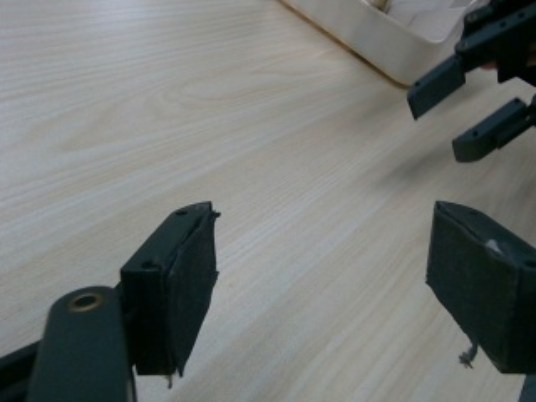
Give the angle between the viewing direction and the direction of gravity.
44 degrees
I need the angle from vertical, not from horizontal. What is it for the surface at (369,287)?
90 degrees
